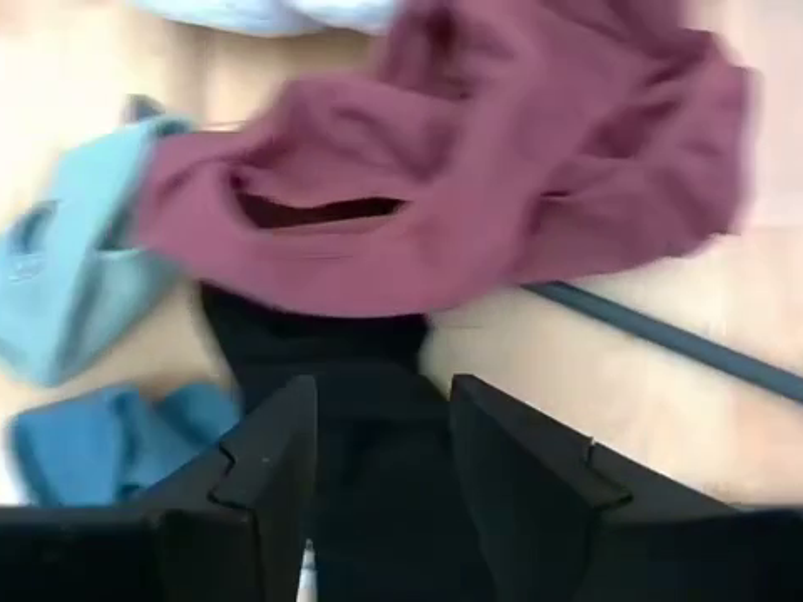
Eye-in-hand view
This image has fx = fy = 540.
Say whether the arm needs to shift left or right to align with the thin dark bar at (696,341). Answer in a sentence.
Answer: To grasp the thin dark bar at (696,341), the jaws have to slide right.
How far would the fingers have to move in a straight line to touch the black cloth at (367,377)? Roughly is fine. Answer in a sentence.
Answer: The gap between the jaw tips and the black cloth at (367,377) is about 10 centimetres.
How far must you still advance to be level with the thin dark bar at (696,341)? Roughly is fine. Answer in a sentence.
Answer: The fingertips would come level with the thin dark bar at (696,341) after a forward move of 10 centimetres.
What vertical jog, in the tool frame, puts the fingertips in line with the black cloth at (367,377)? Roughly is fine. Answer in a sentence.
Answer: The TCP, moving up or down in the end effector's frame to center on the black cloth at (367,377), needs to go 4 centimetres down.
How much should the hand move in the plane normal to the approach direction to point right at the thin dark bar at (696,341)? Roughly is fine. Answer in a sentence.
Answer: To center the thin dark bar at (696,341) on the tool axis, the gripper moves 14 centimetres to the right and 4 centimetres down.
